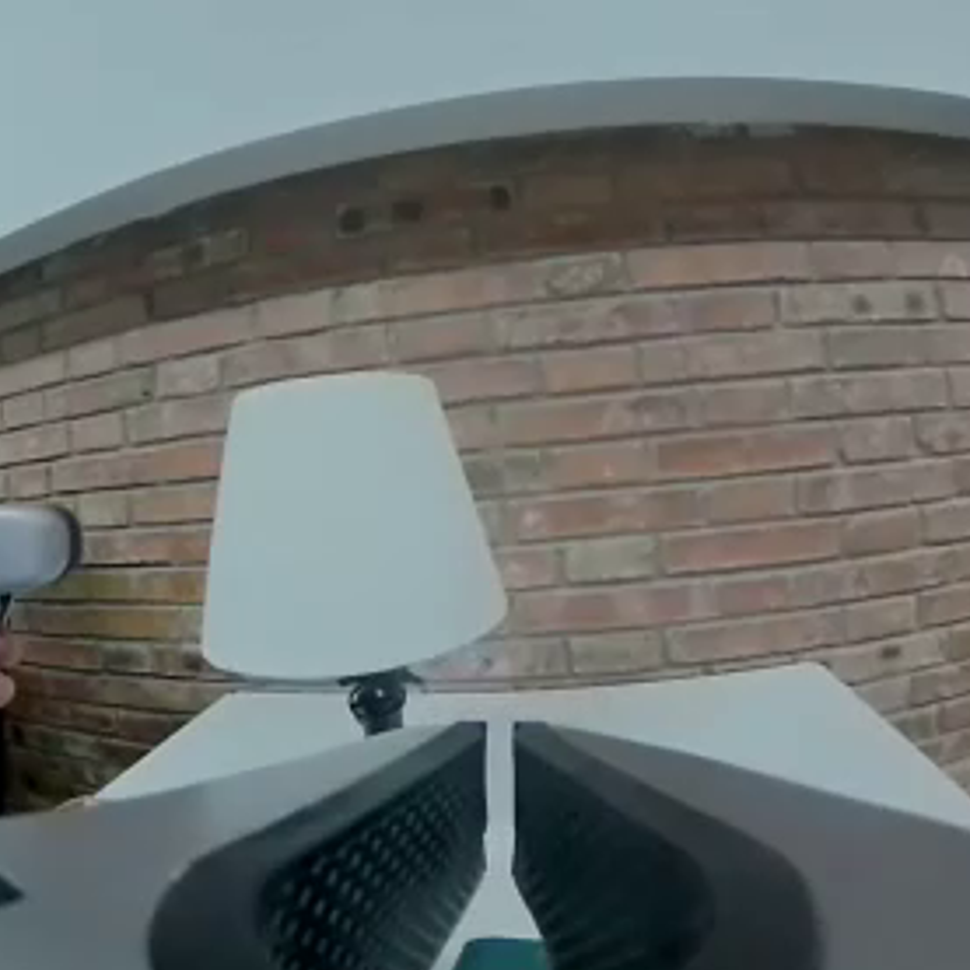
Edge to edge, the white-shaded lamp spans 17.5 centimetres.
